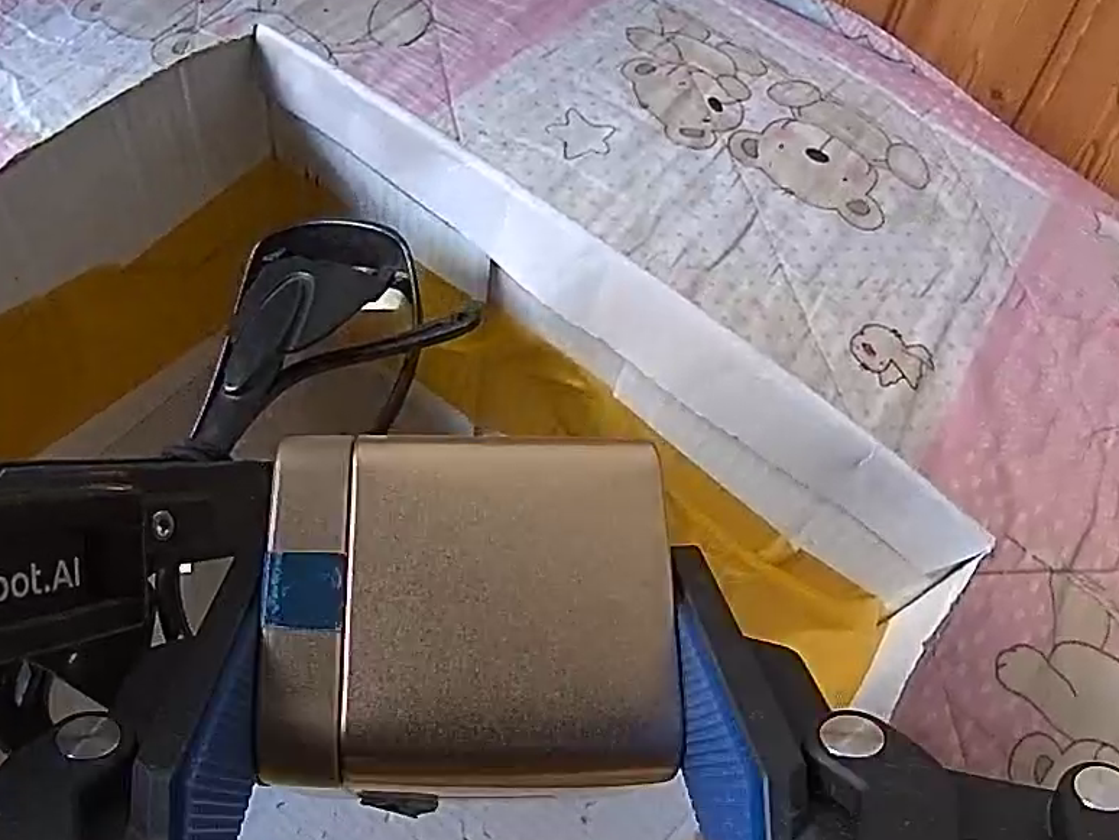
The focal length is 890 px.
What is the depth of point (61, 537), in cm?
9.7
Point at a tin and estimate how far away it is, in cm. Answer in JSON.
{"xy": [499, 615], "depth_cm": 10.4}
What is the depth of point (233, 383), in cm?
19.1
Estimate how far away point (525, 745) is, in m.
0.096
